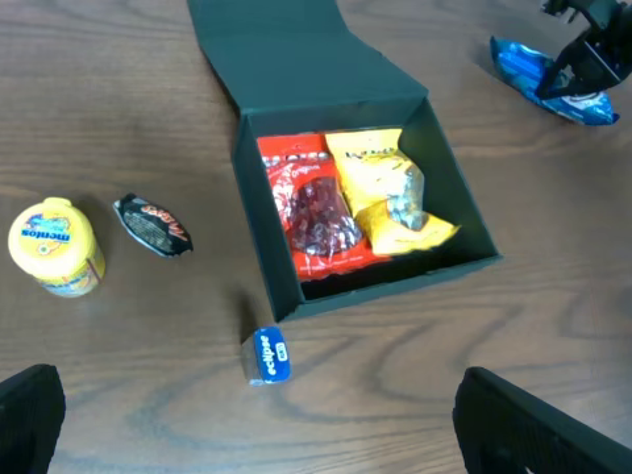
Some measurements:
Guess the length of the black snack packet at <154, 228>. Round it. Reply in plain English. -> Measured end to end, the black snack packet at <154, 228> is approximately 8 cm.
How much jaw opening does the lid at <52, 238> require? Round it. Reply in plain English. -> A gripper closing on the lid at <52, 238> needs an opening of about 6 cm.
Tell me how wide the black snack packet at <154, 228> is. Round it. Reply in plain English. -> Width-wise, the black snack packet at <154, 228> comes in at 4 cm.
